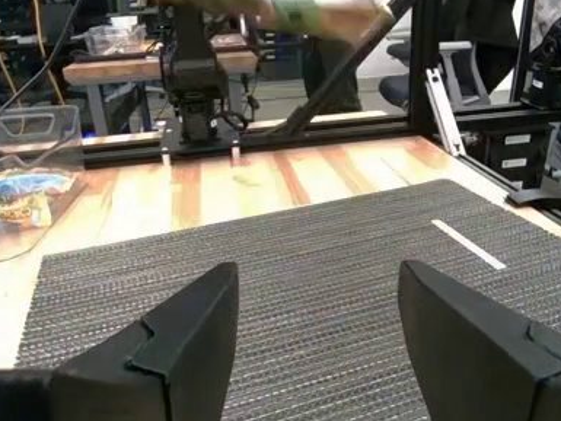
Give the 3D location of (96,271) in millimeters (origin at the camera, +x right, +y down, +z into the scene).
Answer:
(-175, 58, 448)

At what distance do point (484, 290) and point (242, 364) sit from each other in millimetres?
210

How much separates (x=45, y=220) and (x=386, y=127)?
0.53m

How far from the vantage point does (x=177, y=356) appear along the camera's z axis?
0.06m

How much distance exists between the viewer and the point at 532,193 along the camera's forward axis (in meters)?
0.54

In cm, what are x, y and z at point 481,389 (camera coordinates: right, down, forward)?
(3.0, 2.7, 7.1)

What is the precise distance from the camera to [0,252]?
19.39 inches

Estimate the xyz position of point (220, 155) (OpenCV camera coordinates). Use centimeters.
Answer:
(-9.4, -8.7, 74.2)

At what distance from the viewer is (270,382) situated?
31.3 centimetres

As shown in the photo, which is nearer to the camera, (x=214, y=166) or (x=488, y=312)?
(x=488, y=312)

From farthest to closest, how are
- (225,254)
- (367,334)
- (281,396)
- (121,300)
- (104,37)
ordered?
1. (104,37)
2. (225,254)
3. (121,300)
4. (367,334)
5. (281,396)

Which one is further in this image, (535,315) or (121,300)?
(121,300)

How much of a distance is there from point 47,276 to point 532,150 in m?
0.80

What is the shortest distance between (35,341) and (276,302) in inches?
7.43

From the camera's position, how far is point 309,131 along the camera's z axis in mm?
773

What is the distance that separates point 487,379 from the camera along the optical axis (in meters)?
0.07

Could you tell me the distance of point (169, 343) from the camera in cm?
6.7

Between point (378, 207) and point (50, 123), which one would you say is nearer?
point (378, 207)

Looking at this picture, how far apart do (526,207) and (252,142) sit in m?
0.40

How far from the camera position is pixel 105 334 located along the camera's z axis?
0.36 m

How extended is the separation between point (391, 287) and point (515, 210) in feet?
0.71

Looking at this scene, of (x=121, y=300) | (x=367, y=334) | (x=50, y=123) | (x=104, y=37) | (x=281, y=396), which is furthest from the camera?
(x=104, y=37)

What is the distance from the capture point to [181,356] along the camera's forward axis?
0.214 feet
